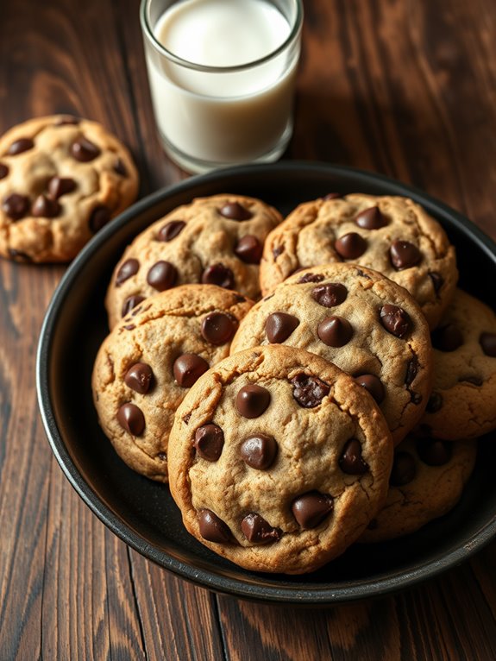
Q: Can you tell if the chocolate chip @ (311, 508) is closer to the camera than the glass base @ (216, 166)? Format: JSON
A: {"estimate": true}
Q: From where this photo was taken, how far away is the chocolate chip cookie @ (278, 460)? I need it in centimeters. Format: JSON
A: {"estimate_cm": 38.9}
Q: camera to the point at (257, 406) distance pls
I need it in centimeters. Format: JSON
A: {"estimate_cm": 39.0}
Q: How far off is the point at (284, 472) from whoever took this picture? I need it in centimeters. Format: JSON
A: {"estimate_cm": 38.7}
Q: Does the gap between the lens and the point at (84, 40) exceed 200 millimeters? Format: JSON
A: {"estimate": true}
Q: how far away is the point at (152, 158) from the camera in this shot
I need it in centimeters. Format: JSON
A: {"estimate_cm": 54.6}
